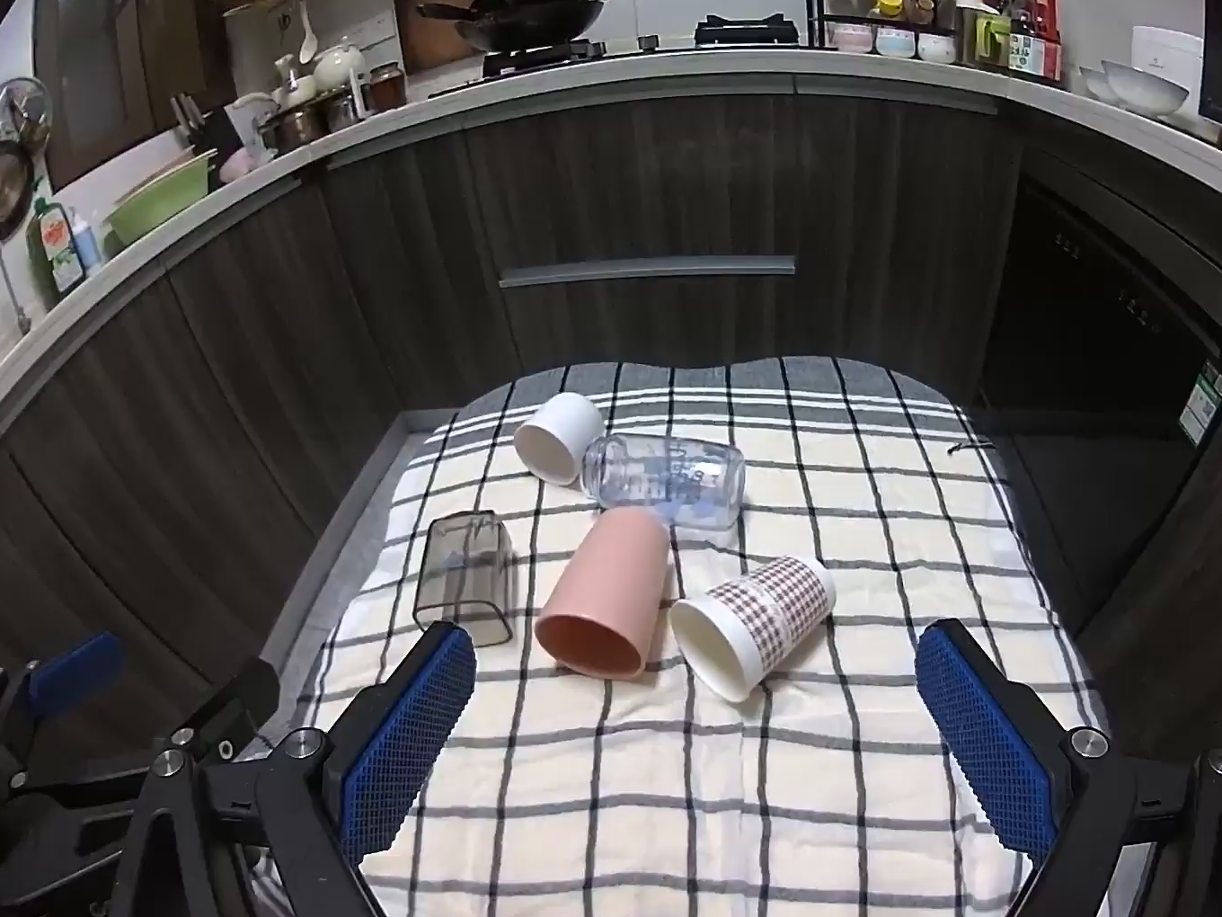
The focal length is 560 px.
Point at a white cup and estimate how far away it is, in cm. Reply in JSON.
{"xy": [553, 441], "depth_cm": 46.7}
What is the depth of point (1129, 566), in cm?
53.3
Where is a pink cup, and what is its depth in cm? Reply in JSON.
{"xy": [598, 616], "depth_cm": 31.9}
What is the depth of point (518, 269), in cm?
102.7
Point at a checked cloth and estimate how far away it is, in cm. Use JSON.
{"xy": [643, 848], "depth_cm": 27.1}
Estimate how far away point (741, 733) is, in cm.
32.4
